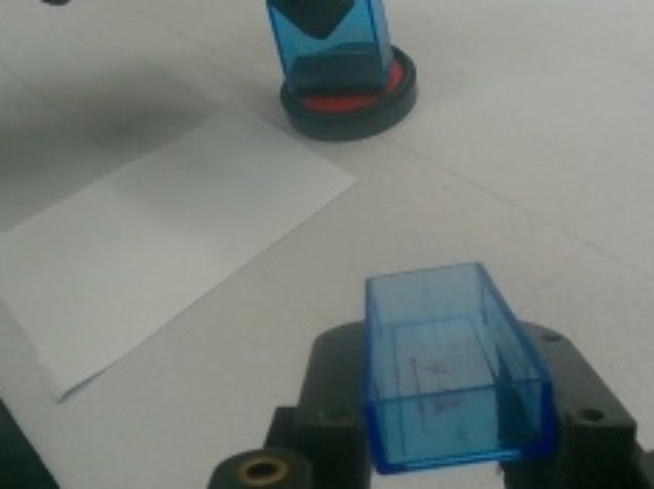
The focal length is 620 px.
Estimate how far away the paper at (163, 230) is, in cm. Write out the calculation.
True span ≈ 15.0 cm
Edge pixels: (18, 323), (299, 143)
Span in the image = √((299 - 18)² + (323 - 143)²) = 334 px
Distance from the camera = focal length × true span / span in the image = 620 × 15.0 / 334 = 27.8 cm
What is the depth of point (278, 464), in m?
0.073
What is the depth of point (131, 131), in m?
0.330
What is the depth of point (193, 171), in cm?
30.1
